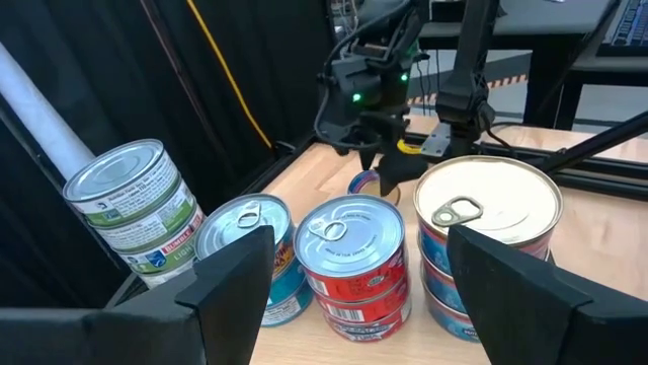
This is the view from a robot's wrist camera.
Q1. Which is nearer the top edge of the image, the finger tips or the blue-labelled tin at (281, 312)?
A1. The finger tips.

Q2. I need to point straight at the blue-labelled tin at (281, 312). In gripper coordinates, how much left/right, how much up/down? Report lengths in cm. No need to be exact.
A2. Left 5 centimeters, down 16 centimeters.

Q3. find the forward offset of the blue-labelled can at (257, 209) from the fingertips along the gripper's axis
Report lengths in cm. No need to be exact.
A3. About 18 centimeters.

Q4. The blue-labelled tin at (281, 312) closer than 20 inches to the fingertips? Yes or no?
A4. Yes.

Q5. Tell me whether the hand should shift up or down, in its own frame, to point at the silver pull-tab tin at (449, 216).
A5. Down.

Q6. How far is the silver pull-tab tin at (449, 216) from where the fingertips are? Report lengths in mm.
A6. About 119 millimeters.

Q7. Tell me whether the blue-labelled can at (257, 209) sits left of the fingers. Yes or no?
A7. Yes.

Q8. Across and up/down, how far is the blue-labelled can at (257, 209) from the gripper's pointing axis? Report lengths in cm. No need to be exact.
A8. Left 7 centimeters, down 7 centimeters.

